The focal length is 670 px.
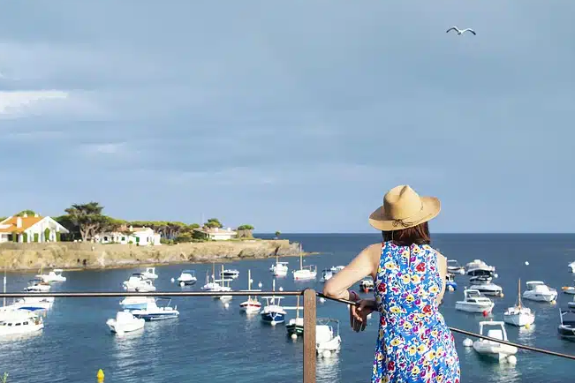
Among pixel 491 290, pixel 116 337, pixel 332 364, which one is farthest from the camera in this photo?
pixel 491 290

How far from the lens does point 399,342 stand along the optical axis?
2776 millimetres

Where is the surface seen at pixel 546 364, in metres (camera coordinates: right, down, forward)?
(15.76, 10.56, 40.79)

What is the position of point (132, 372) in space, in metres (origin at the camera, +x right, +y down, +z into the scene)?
(-8.14, 9.56, 35.38)

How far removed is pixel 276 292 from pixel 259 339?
43.6m

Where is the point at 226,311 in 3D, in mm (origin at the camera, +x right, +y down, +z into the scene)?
(-5419, 10648, 59597)

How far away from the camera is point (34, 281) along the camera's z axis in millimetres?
78244

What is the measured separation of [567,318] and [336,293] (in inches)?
2103

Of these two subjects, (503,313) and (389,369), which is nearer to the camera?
(389,369)

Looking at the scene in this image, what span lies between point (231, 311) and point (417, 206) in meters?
58.0

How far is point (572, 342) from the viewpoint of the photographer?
149ft

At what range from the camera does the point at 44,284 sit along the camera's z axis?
2838 inches

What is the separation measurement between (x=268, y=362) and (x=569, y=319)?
25.4 metres

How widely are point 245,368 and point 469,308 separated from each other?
28095 millimetres

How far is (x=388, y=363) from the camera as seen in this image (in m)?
2.79

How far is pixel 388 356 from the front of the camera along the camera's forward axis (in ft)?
9.18

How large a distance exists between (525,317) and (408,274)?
52543mm

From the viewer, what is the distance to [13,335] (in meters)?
45.2

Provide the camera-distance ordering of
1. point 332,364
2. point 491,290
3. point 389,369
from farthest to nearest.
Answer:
1. point 491,290
2. point 332,364
3. point 389,369

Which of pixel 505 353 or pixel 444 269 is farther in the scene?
pixel 505 353

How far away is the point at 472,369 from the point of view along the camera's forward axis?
128 ft

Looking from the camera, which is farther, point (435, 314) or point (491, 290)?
point (491, 290)

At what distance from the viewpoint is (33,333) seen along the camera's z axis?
46.7 metres
